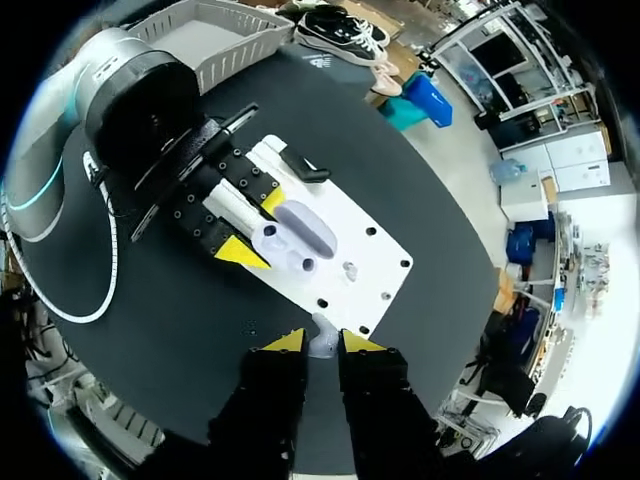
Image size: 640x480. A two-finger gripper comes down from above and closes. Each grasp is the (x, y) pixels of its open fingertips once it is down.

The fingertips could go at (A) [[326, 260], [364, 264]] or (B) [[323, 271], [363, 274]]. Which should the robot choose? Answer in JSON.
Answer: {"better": "B", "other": "blocked"}

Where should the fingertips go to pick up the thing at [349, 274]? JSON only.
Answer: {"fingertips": [[336, 257], [353, 289]]}

